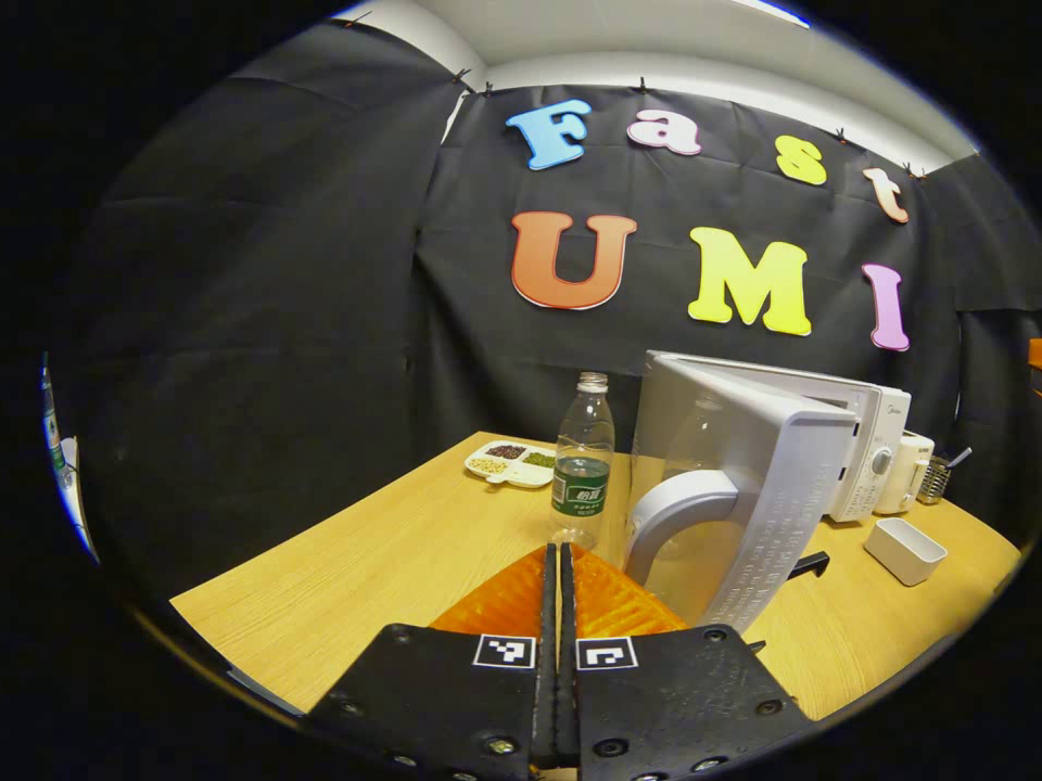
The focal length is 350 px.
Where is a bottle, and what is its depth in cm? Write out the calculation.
Pixel: (586, 430)
Opposite edges: (556, 455), (610, 464)
Span in the image = √((610 − 556)² + (464 − 455)²) = 55 px
True span ≈ 5.6 cm
Distance from the camera = focal length × true span ÷ span in the image = 350 × 5.6 ÷ 55 = 35.6 cm
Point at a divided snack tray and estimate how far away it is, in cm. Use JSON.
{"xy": [504, 468], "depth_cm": 52.4}
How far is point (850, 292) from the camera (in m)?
0.692
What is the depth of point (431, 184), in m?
0.724
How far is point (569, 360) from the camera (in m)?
0.796
